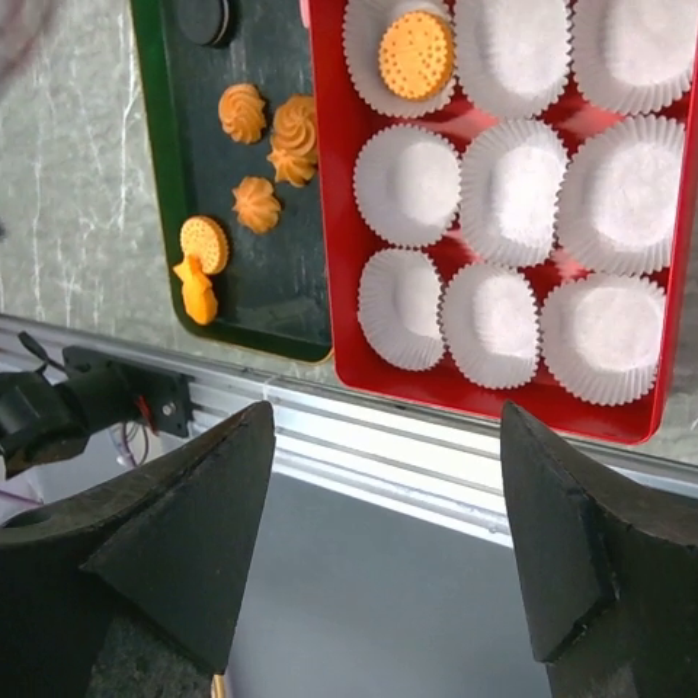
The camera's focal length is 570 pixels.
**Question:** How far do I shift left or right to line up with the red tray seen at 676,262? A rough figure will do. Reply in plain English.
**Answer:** 129 mm to the right to line up with the red tray.

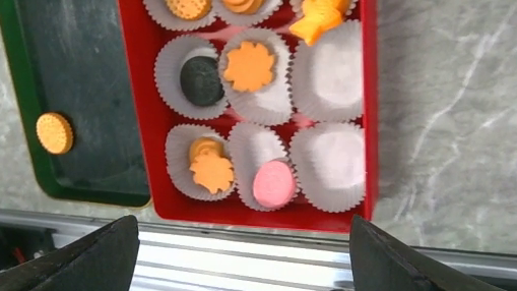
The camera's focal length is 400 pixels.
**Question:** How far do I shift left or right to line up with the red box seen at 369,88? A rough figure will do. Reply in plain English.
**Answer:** 87 mm to the right to line up with the red box seen at 369,88.

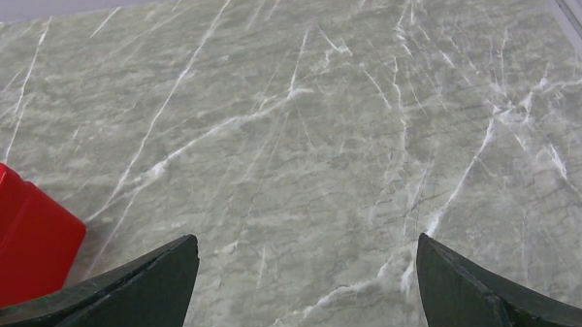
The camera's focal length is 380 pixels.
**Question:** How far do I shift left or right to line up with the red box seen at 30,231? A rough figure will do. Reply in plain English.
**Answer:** 179 mm to the left to line up with the red box seen at 30,231.

